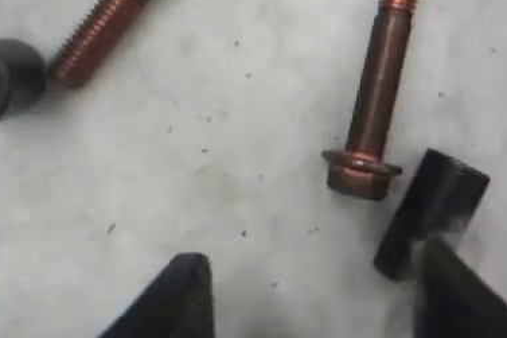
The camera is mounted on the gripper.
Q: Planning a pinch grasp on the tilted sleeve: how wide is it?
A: 0.7 inches
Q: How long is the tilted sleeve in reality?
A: It's about 1.4 inches long.
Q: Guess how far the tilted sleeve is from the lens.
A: Around 6.9 inches.
